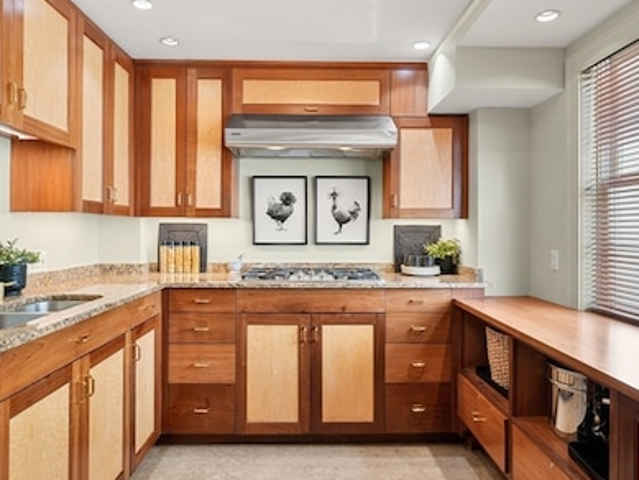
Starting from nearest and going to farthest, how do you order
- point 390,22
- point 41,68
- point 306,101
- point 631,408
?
point 631,408, point 41,68, point 390,22, point 306,101

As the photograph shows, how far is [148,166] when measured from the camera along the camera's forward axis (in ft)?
10.2

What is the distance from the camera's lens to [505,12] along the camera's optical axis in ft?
7.14

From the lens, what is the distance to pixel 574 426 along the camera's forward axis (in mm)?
1950

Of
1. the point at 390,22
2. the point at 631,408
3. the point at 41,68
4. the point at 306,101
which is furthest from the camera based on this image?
the point at 306,101

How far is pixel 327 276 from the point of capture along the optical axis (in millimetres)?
3093

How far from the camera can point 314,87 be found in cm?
310

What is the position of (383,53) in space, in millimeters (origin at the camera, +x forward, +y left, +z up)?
(2955, -412, 1205)

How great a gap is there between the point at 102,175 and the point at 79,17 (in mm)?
840

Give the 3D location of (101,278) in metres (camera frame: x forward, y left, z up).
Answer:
(3.13, 1.48, -0.26)

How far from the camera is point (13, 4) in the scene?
1854 mm

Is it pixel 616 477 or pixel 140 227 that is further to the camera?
pixel 140 227

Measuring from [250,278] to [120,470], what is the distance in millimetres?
1247

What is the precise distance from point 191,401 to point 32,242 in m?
1.28

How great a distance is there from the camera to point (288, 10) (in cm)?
238

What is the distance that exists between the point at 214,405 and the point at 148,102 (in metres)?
2.02

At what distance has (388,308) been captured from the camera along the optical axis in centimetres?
284

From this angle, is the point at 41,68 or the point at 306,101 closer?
the point at 41,68

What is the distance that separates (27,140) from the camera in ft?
7.65

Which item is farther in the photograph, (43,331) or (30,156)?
(30,156)

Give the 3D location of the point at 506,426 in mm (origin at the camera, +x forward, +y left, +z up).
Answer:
(2217, -886, -880)

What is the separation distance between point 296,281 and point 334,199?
2.85 ft

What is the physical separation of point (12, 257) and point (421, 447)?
2461mm
